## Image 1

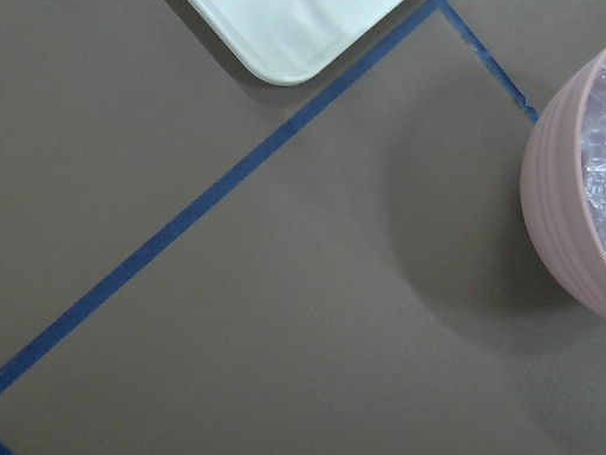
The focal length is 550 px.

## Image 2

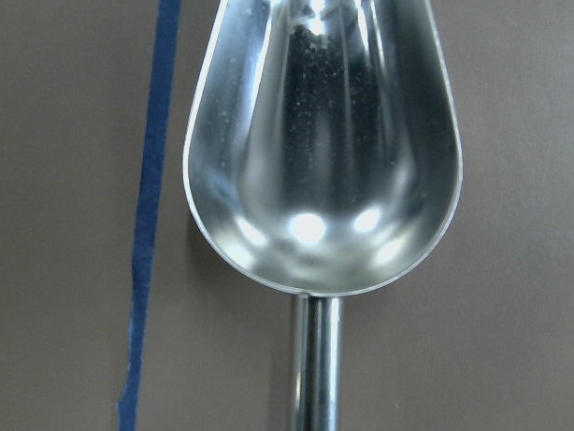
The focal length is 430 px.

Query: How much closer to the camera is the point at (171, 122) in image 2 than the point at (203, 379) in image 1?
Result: 11.6 cm.
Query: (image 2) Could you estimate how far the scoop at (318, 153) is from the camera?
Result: About 17.9 cm.
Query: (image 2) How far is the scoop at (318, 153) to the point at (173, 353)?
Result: About 11.1 cm.
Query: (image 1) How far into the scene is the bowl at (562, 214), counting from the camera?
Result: About 32.1 cm.
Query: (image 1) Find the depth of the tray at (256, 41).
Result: About 34.7 cm.
